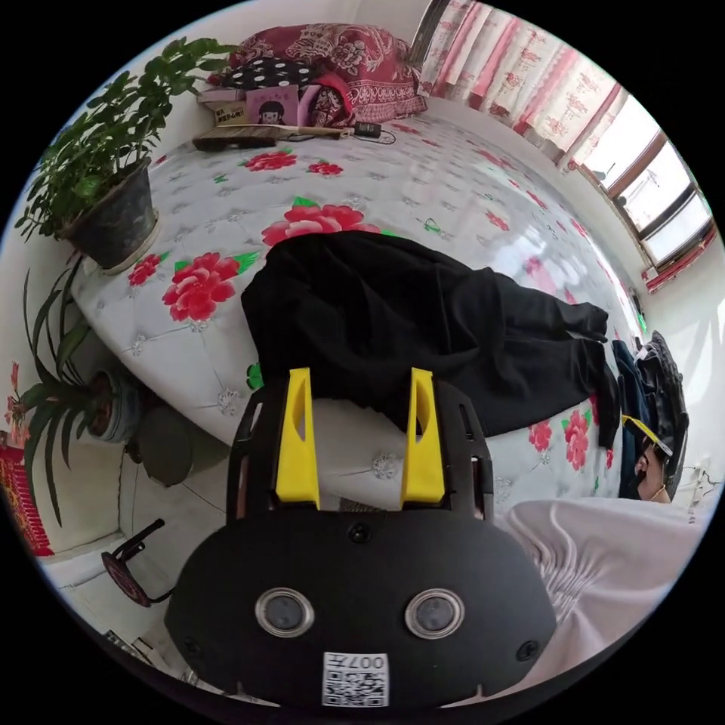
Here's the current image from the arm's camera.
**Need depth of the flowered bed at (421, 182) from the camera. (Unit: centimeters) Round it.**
47

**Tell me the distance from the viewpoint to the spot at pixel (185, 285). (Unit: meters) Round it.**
0.27

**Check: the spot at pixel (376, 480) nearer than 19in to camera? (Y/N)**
Y

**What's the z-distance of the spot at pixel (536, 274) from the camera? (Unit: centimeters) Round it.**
46

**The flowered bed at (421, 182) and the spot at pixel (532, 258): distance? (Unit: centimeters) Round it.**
41

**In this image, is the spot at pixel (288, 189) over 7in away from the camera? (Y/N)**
Y

